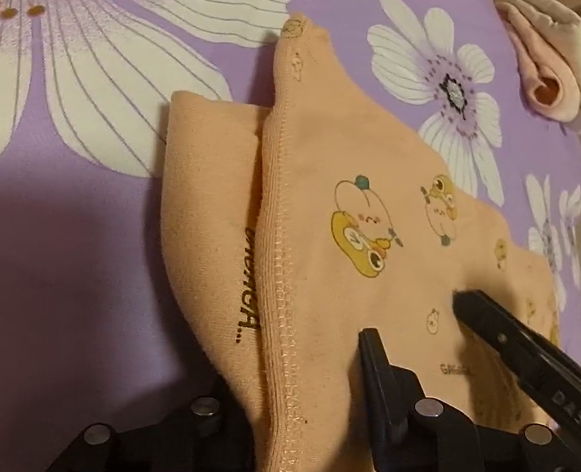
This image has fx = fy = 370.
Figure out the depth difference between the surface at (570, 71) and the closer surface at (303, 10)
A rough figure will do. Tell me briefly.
Roughly 0.23 meters farther from the camera.
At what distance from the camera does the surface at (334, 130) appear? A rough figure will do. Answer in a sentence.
I'd say 0.15 meters.
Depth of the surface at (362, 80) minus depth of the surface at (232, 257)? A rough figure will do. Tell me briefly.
0.11 meters, approximately.
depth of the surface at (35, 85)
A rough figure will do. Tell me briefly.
Looks like 0.08 meters.
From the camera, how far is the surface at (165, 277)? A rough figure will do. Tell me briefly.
0.10 meters from the camera.
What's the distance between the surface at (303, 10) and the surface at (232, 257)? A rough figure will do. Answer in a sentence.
It comes to 0.16 meters.
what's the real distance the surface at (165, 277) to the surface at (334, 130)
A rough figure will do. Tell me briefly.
Around 0.09 meters.
